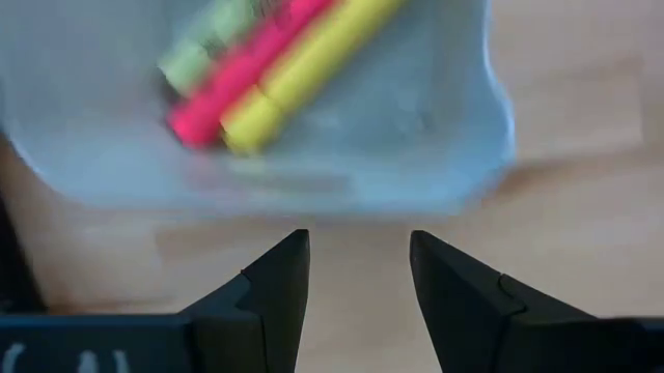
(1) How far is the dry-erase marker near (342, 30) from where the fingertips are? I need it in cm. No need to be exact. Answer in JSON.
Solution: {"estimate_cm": 9}
